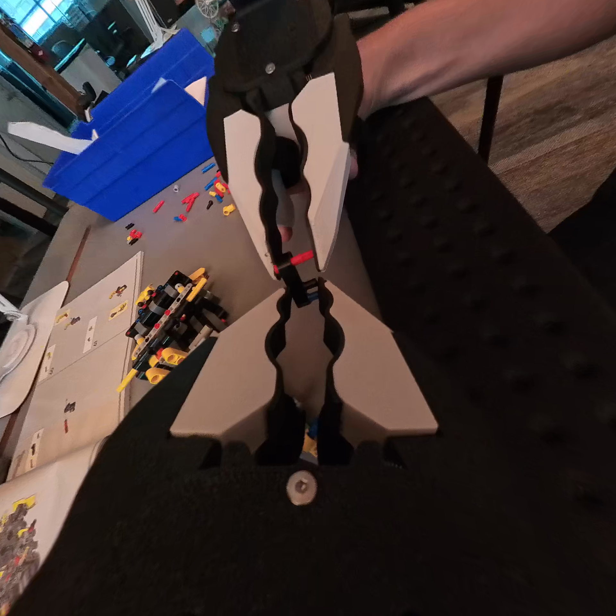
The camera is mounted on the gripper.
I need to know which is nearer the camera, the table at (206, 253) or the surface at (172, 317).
surface at (172, 317)
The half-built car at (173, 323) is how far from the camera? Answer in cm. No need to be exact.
22
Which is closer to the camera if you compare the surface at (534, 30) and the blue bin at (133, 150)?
surface at (534, 30)
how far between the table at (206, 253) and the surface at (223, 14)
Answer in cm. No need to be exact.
96
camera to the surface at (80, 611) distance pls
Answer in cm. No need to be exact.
4
